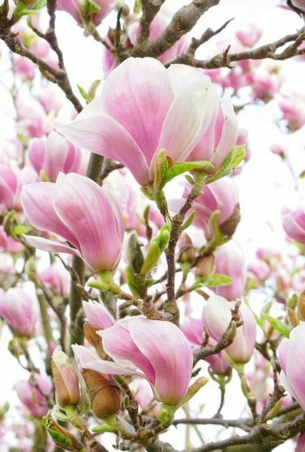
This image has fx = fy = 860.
Give me the longest visible dimension of the magnolia bud at <65, 380>.
1) 0.083m 2) 0.368m 3) 0.039m 4) 0.174m
Answer:
3
Calculate the distance from the green leaf at <184, 168> to the pink petal at <139, 100>.
1) 0.087m 2) 0.051m 3) 0.148m
Answer:
2
The brown bud casing at <102, 394> length?
1) 0.019m 2) 0.061m 3) 0.034m
Answer:
3
